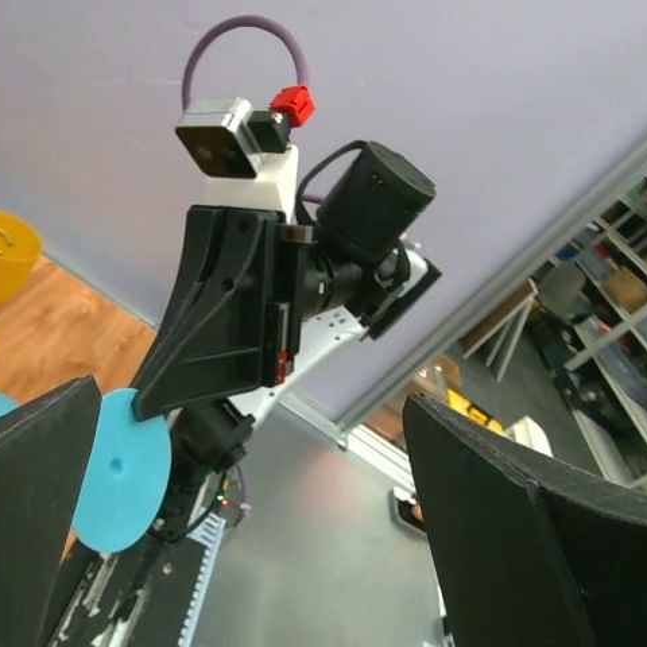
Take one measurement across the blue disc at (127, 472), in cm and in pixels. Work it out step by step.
True size ≈ 6.0 cm
Opposite edges: (108, 552), (140, 421)
Size in pixels = √((140 − 108)² + (552 − 421)²) = 135 px
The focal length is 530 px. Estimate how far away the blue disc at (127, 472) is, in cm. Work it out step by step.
Distance from the camera = focal length × true size / size in pixels = 530 × 6.0 / 135 = 23.6 cm
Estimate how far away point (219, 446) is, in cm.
59.4
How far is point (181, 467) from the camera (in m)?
0.65
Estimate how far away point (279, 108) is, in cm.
28.2
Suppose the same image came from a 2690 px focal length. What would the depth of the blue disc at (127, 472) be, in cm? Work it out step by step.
Distance from the camera = focal length × true size / size in pixels = 2690 × 6.0 / 135 = 119.6 cm
